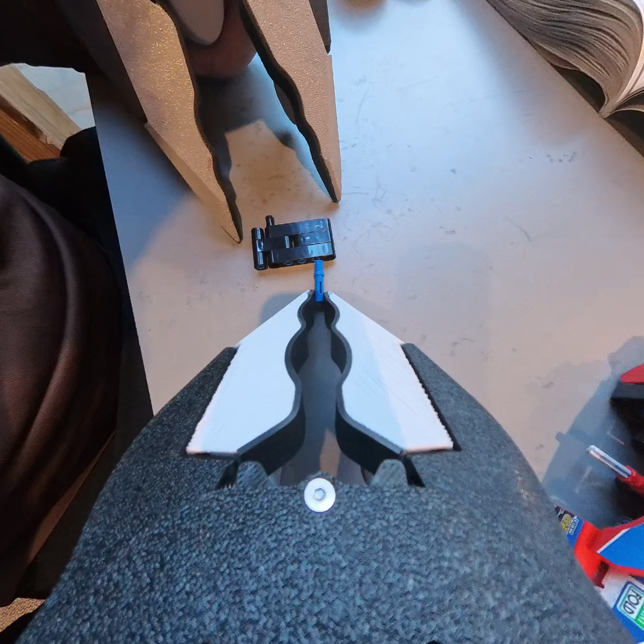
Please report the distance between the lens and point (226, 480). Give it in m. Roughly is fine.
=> I'd estimate 0.06 m.
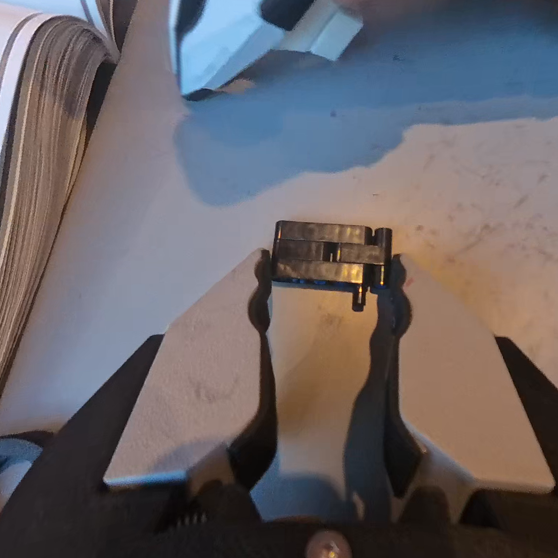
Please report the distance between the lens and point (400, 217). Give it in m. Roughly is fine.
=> I'd estimate 0.15 m.
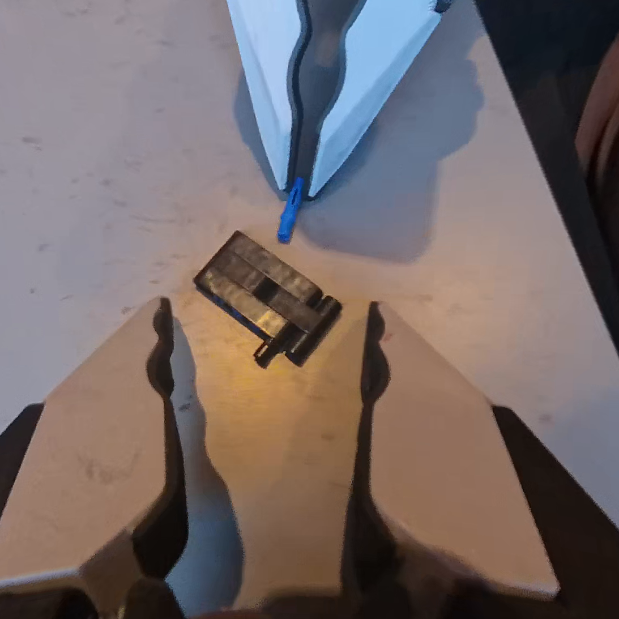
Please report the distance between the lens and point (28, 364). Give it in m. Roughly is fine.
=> I'd estimate 0.15 m.
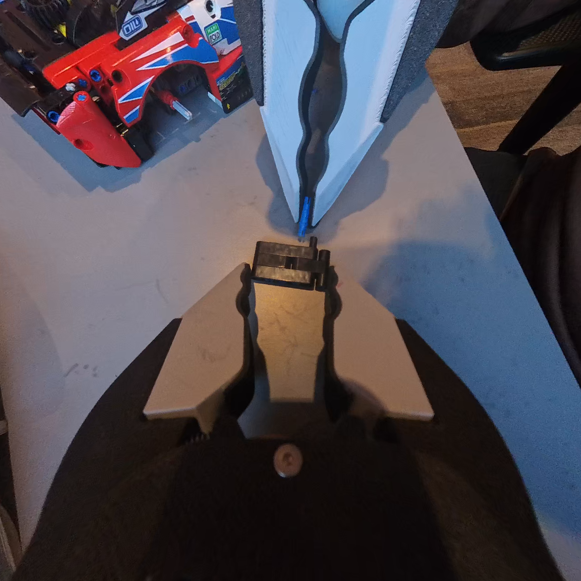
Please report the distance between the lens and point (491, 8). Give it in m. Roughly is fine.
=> I'd estimate 0.17 m.
